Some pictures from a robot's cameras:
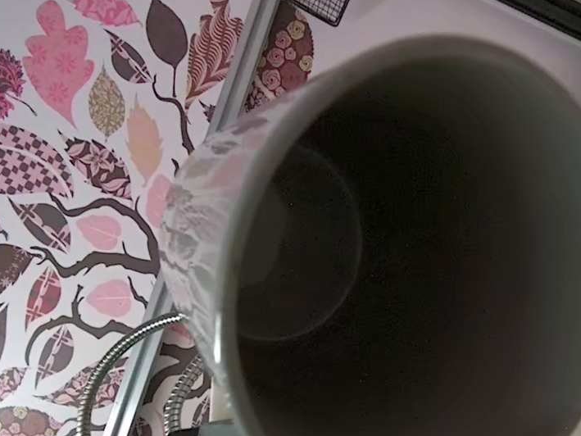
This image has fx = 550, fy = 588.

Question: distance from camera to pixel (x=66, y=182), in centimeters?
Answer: From the lens, pixel (x=66, y=182) is about 76.8 centimetres away.

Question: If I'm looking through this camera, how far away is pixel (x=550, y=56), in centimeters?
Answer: From the lens, pixel (x=550, y=56) is about 79.2 centimetres away.

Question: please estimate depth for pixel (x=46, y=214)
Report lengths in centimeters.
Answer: Measured from the camera, pixel (x=46, y=214) is 76.2 centimetres away.

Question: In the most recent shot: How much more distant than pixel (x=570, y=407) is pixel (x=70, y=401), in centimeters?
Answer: With pixel (x=570, y=407) set to zero depth, pixel (x=70, y=401) sits at 63.7 centimetres.

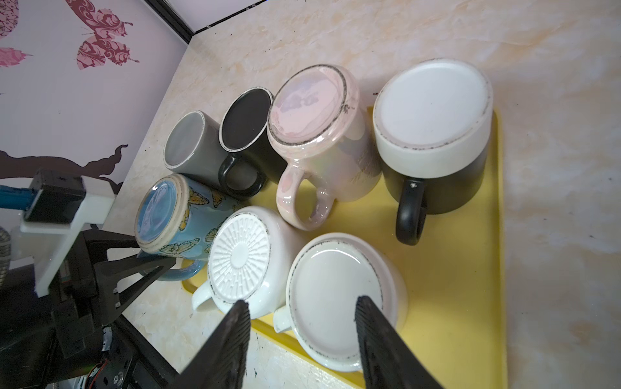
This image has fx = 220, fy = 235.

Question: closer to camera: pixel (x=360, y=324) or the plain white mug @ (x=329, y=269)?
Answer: Of pixel (x=360, y=324) and the plain white mug @ (x=329, y=269), nearest the camera position is pixel (x=360, y=324).

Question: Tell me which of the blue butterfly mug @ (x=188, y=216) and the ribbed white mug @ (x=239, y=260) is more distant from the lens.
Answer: In terms of distance to the camera, between the blue butterfly mug @ (x=188, y=216) and the ribbed white mug @ (x=239, y=260) the larger belongs to the blue butterfly mug.

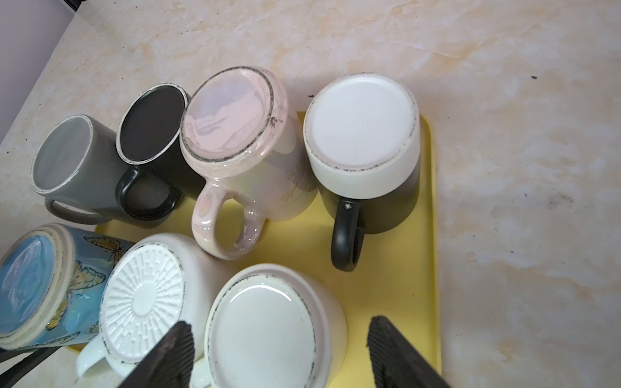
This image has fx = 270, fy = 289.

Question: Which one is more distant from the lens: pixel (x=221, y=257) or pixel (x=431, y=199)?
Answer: Comparing how far pixel (x=221, y=257) and pixel (x=431, y=199) are from the camera, the farther is pixel (x=431, y=199).

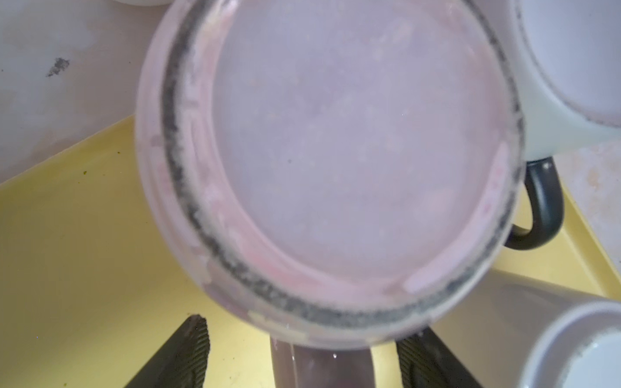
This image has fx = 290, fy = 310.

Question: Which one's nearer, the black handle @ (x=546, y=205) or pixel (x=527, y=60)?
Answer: Measured from the camera, the closer of the black handle @ (x=546, y=205) and pixel (x=527, y=60) is pixel (x=527, y=60).

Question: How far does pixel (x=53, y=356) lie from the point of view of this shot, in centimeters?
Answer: The depth of pixel (x=53, y=356) is 14.2 centimetres.

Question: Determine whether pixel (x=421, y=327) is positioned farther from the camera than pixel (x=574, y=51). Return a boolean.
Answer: false

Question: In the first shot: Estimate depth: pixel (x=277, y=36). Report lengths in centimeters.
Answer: From the lens, pixel (x=277, y=36) is about 79.6 centimetres away.

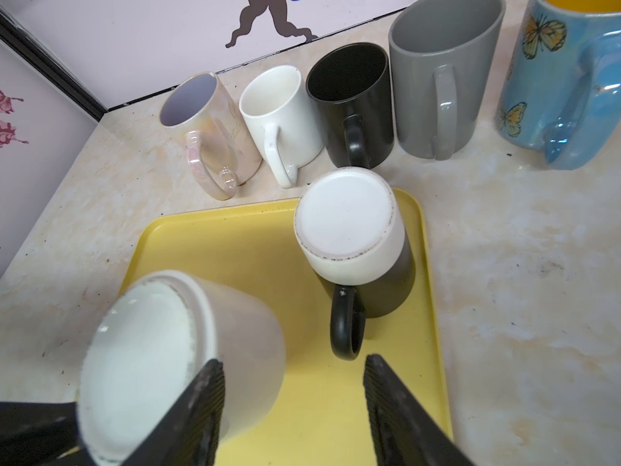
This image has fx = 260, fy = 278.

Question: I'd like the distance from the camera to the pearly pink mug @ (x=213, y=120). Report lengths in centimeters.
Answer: In camera coordinates, the pearly pink mug @ (x=213, y=120) has a depth of 28.3 centimetres.

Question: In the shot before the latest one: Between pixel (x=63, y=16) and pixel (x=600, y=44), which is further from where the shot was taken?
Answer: As for pixel (x=600, y=44) and pixel (x=63, y=16), the farther away is pixel (x=63, y=16).

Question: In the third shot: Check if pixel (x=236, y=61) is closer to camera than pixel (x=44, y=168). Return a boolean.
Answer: false

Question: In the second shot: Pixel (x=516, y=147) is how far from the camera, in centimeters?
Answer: Pixel (x=516, y=147) lies at roughly 19.7 centimetres from the camera.

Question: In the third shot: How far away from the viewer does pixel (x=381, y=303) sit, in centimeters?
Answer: Pixel (x=381, y=303) lies at roughly 22.3 centimetres from the camera.

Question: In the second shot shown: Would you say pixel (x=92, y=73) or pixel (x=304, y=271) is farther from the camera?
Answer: Between pixel (x=92, y=73) and pixel (x=304, y=271), the one lying at greater depth is pixel (x=92, y=73).

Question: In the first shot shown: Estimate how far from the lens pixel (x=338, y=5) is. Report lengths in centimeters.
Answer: Judging by eye, pixel (x=338, y=5) is 76.9 centimetres from the camera.

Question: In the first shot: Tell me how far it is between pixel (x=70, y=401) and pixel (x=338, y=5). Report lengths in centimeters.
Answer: The vector from pixel (x=70, y=401) to pixel (x=338, y=5) has a length of 60.3 centimetres.

